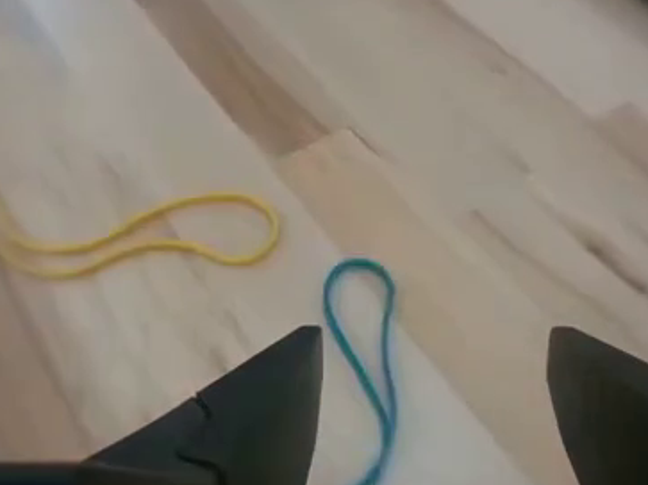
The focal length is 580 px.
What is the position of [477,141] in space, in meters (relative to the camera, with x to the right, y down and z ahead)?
(0.065, -0.043, 0.240)

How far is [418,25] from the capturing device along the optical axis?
0.923 feet

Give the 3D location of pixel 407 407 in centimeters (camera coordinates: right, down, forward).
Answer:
(2.7, 5.2, 17.9)

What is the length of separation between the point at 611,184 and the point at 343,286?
11.9cm

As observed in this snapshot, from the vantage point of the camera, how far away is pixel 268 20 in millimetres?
284

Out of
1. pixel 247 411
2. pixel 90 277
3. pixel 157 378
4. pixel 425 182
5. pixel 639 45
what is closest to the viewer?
pixel 247 411

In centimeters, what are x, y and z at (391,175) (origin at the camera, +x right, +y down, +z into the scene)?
(2.8, -2.7, 23.0)

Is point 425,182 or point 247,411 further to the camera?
point 425,182

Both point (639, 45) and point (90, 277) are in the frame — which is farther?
point (639, 45)

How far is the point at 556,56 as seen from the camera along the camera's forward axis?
0.27 meters

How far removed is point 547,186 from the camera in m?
0.23

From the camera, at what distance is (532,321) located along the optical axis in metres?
0.19

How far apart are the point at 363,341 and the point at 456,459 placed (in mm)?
47

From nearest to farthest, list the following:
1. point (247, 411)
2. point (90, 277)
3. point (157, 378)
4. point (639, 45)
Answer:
point (247, 411) < point (157, 378) < point (90, 277) < point (639, 45)

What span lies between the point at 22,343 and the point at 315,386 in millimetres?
135

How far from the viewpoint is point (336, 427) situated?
0.577 feet

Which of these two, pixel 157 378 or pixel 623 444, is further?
pixel 157 378

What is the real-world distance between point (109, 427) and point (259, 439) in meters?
0.12

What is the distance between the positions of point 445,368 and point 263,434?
4.90 inches

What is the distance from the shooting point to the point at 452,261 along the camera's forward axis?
20.8 centimetres

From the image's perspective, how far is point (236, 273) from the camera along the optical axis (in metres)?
0.21

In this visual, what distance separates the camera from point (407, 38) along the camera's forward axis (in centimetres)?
27.6
